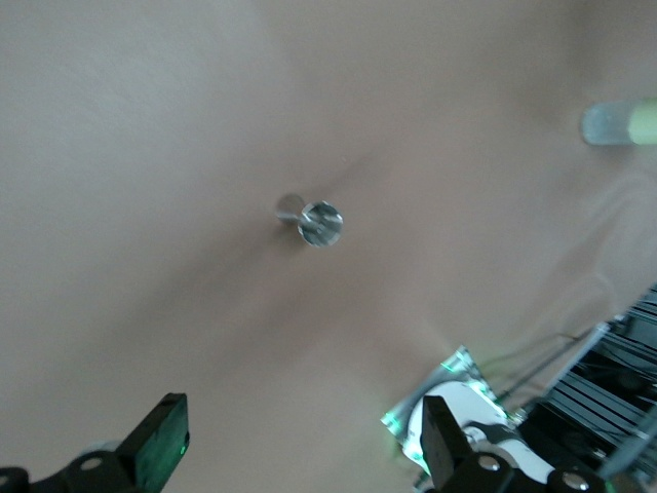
Figure out the distance from the fingertips to the measuring cup at (319, 221).
Answer: 28 cm
